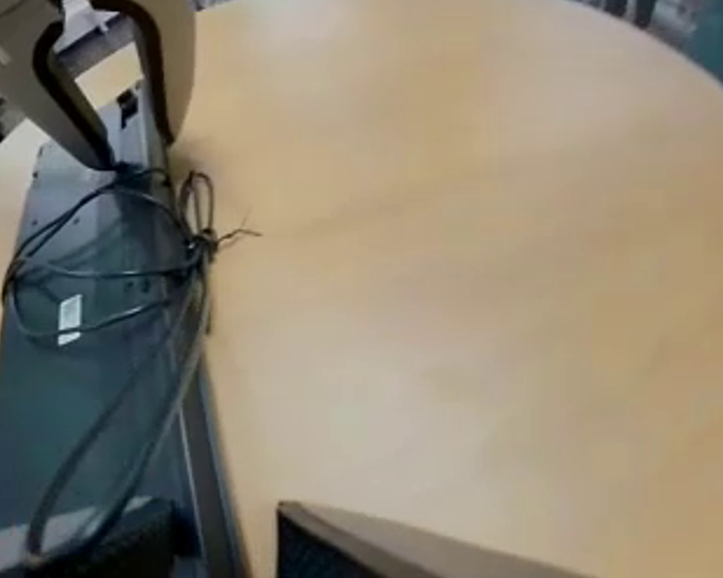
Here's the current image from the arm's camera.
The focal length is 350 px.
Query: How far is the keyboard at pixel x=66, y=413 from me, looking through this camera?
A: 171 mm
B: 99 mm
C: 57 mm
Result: B: 99 mm
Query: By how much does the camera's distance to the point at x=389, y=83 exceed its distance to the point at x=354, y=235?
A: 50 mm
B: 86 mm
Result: B: 86 mm
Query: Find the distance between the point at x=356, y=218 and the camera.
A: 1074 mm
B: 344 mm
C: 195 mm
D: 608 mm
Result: C: 195 mm
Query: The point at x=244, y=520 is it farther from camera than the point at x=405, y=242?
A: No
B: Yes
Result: A: No
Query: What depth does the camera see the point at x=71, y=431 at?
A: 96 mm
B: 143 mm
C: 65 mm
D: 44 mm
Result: A: 96 mm
